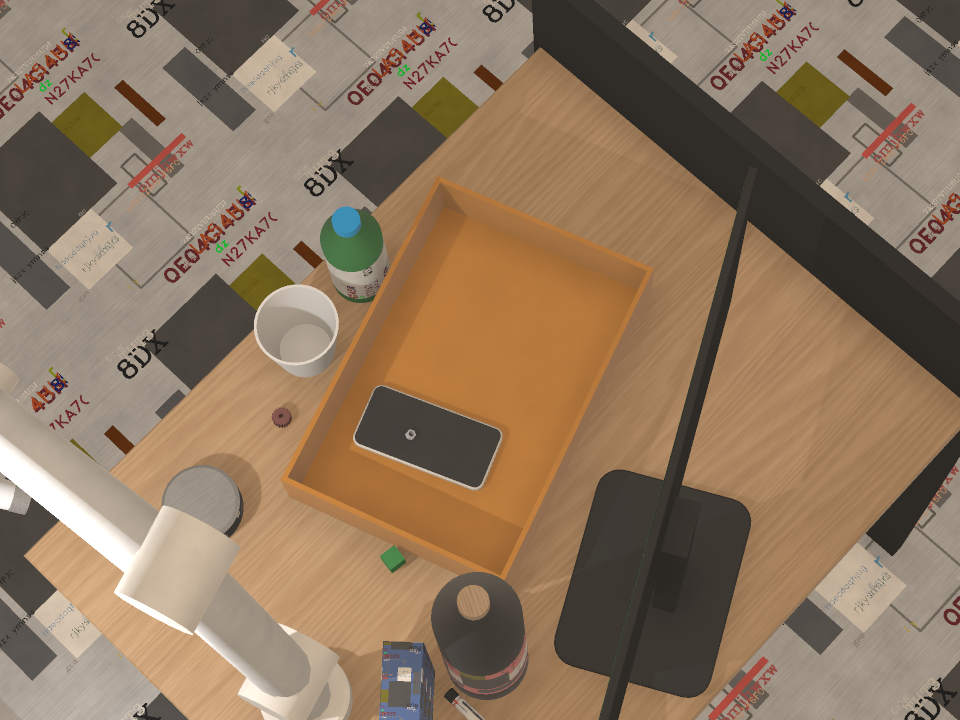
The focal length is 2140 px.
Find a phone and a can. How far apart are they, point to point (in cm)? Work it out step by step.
Phone: pixel (435, 440), depth ≈ 232.2 cm
Can: pixel (206, 497), depth ≈ 229.0 cm
Offset in the image plane ≈ 25.2 cm
Depth offset = 232.2 − 229.0 = 3.2 cm
Total distance = √(offset in the image plane² + depth offset²) = √(25.2² + 3.2²) = 25.4 cm
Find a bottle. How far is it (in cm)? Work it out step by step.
Location: (354, 253)
Edges: (326, 261), (385, 247)
Size in pixels = √((385 − 326)² + (261 − 247)²) = 61 px
Real size ≈ 6.5 cm
Depth = focal length × real size ÷ size in pixels = 2140 × 6.5 ÷ 61 = 228.0 cm
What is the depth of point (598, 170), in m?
2.422
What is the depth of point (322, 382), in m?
2.360
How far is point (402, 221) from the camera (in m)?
2.414
